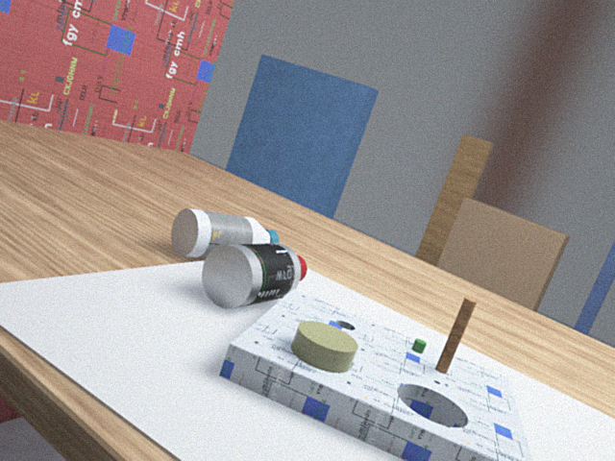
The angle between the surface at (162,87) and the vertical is 0 deg.
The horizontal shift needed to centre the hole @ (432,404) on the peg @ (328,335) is 0.086 m.
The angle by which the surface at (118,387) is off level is 0 deg.
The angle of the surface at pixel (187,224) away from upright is 0 deg.
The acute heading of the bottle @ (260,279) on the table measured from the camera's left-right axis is 58 deg.
